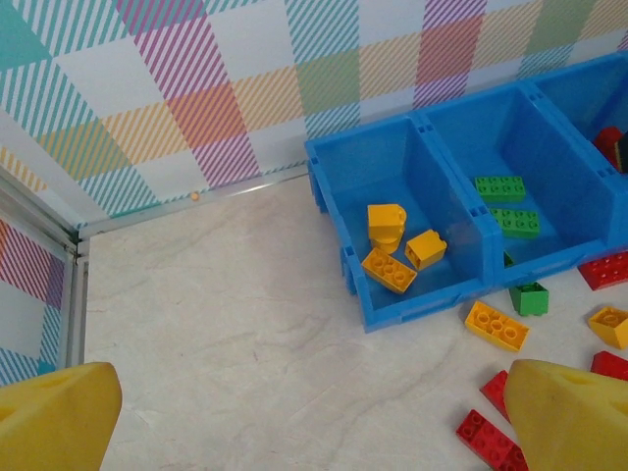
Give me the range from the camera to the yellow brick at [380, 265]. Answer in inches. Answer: 19.8 inches.
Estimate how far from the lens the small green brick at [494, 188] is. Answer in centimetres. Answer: 53.3 centimetres.
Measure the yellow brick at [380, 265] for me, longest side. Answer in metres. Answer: 0.065 metres.
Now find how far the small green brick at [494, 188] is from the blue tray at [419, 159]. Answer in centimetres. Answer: 12.1 centimetres.
